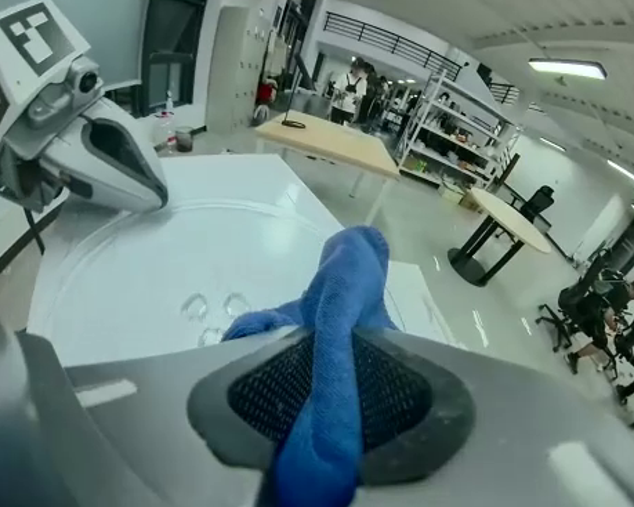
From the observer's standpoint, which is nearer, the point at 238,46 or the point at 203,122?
the point at 238,46

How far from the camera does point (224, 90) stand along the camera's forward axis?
2226mm

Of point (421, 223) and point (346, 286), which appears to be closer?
point (346, 286)

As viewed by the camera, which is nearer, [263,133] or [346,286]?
[346,286]

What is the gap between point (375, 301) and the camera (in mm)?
114

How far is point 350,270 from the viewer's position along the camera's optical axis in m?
0.112

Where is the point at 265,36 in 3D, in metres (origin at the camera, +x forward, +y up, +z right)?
(2.088, 3.187, -0.874)

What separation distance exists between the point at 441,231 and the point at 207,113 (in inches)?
146.00

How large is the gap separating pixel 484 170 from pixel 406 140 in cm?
176.8

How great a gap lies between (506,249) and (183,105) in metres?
5.260

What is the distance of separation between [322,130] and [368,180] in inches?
58.28

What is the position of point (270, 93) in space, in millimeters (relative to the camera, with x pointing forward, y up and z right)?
(3327, 3103, -1002)

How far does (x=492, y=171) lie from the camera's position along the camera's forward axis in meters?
3.141

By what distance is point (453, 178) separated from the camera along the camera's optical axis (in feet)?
11.757

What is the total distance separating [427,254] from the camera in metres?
1.993

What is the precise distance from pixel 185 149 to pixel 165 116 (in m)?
0.463

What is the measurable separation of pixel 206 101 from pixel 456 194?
14.690 feet

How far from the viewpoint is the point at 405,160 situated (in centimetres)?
326.8

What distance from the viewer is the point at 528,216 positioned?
2.370 metres

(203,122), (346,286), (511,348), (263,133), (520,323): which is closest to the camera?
(346,286)

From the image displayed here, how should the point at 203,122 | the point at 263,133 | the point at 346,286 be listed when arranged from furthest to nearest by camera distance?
the point at 203,122, the point at 263,133, the point at 346,286

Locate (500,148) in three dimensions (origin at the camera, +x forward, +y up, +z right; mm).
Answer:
(2810, 1968, 3600)

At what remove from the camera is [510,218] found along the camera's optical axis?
1393mm
